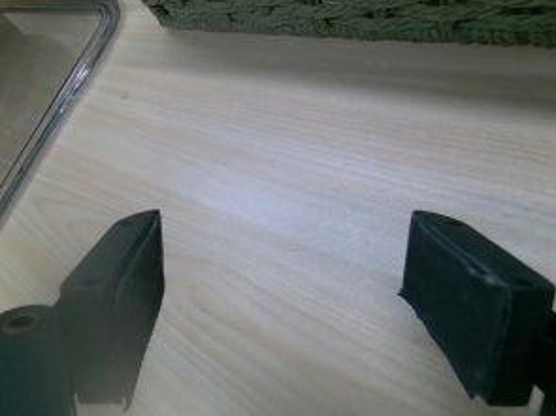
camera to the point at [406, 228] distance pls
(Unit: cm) About 13.7 cm.
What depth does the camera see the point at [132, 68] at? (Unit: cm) About 24.3 cm.
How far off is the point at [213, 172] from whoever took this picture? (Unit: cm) About 18.3 cm.
